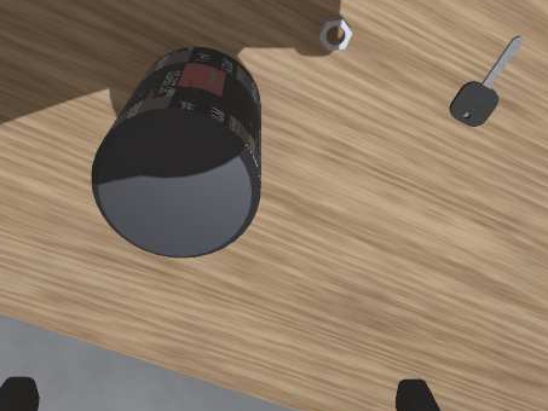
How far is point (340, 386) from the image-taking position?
454 mm

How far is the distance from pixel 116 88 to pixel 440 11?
19.1cm

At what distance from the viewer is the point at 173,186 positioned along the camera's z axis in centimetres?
23.7

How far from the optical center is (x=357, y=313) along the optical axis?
1.367ft

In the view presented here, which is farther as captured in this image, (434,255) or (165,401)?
(165,401)

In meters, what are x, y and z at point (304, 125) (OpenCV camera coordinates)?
(0.019, -0.050, 0.341)

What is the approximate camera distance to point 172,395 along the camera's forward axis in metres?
0.52

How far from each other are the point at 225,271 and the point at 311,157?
10.6 centimetres

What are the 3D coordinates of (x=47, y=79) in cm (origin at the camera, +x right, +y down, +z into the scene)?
(-13.4, -7.5, 32.3)

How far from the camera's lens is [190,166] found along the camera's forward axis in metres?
0.23

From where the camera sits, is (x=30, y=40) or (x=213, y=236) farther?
(x=30, y=40)

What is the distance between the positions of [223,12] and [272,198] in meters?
0.12

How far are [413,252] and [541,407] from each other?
0.664 ft

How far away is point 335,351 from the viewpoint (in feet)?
1.43

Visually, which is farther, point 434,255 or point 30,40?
point 434,255

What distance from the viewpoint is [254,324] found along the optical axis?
42.0 centimetres

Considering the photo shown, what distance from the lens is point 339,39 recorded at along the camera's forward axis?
0.32 m
